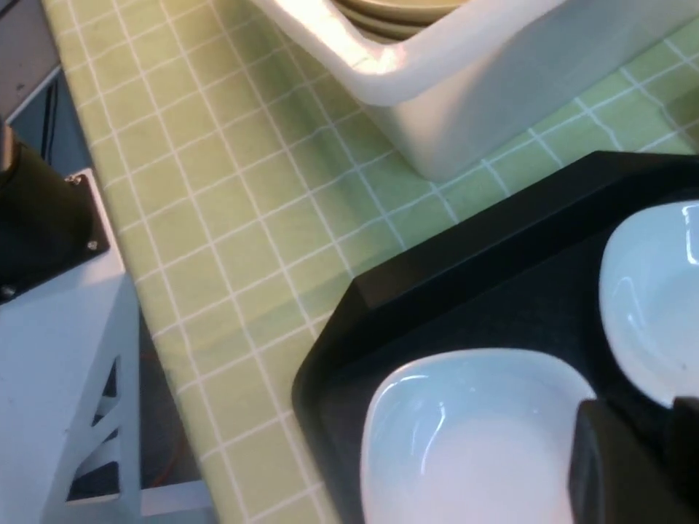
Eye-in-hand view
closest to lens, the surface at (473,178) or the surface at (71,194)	The surface at (473,178)
